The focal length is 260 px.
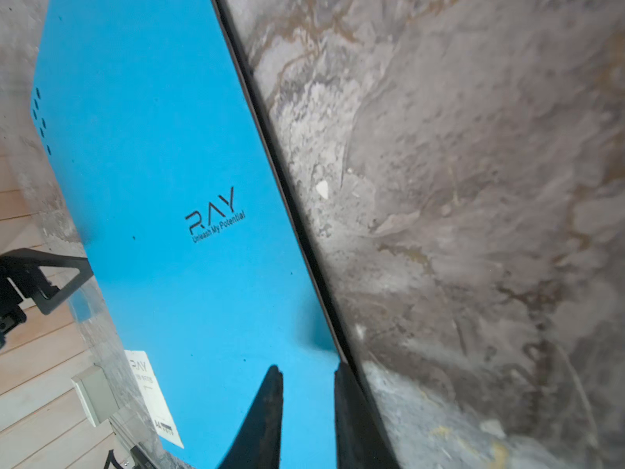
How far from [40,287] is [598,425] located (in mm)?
388

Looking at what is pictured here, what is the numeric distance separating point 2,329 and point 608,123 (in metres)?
0.408

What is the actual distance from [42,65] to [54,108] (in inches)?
1.16

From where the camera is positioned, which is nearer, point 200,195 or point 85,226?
point 200,195

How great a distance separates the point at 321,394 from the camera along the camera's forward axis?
0.371ft

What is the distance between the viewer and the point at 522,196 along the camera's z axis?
0.062 metres

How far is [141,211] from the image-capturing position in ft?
0.497

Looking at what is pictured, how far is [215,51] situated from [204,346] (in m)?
0.138

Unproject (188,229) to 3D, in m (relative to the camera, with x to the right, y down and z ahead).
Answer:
(-0.062, -0.002, 0.129)

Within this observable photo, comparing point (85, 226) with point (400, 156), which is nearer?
point (400, 156)

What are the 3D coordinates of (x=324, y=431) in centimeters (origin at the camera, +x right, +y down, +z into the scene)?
(0.5, 8.2, 11.9)

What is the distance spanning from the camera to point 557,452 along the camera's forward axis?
73 mm

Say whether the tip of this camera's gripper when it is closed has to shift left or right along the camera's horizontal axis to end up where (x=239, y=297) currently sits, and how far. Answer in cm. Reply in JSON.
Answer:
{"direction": "left", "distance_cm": 3.1}

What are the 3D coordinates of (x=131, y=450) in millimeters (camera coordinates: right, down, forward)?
(-342, 382, 490)

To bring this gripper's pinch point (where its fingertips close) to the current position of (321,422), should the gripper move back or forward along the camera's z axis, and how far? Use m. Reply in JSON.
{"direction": "forward", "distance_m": 0.023}

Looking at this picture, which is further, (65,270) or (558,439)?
(65,270)

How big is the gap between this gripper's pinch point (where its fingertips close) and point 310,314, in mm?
22

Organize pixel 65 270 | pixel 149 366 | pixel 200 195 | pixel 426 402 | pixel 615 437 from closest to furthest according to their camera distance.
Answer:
pixel 615 437
pixel 426 402
pixel 200 195
pixel 149 366
pixel 65 270

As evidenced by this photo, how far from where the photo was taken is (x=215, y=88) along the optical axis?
0.325 feet

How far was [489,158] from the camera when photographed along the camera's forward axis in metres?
0.063

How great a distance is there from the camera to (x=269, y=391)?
0.079 meters

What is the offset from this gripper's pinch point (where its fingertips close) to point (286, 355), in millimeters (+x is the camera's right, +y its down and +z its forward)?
(-8, 1, 22)

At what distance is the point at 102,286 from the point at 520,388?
28.7 centimetres

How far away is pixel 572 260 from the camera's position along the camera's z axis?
2.36 inches

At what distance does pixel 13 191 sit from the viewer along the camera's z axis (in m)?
0.560

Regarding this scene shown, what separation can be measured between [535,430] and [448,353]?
0.026 metres

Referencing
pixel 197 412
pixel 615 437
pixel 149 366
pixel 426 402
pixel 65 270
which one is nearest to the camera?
pixel 615 437
